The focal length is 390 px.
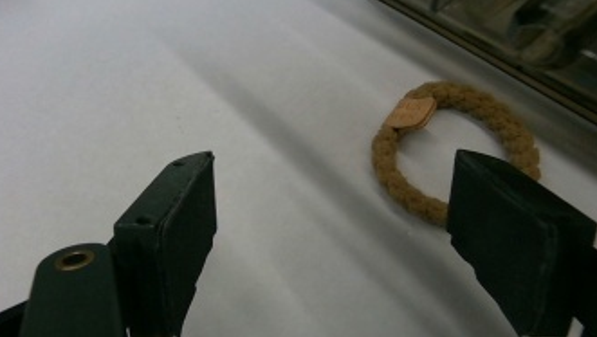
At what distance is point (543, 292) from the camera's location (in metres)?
0.065

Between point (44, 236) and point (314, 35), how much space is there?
13.4cm

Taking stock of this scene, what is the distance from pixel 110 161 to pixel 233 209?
0.054 m

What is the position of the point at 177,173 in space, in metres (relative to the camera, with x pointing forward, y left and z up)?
(0.082, 0.025, -0.001)

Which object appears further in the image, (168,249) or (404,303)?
(404,303)

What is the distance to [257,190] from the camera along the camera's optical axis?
137 mm

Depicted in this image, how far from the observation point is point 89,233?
0.437 ft

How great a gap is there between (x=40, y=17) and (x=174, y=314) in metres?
0.209

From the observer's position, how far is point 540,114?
0.144 m

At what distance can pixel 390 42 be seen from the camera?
0.171 m

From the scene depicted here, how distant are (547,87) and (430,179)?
6.3 centimetres

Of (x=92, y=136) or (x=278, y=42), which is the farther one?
(x=278, y=42)

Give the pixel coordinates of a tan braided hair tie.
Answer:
(468, 96)

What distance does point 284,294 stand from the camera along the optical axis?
0.385 feet

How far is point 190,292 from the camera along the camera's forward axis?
0.076 meters

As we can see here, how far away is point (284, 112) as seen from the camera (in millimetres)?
154

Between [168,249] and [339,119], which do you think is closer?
[168,249]

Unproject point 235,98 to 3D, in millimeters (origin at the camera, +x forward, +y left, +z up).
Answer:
(161, 26, 29)
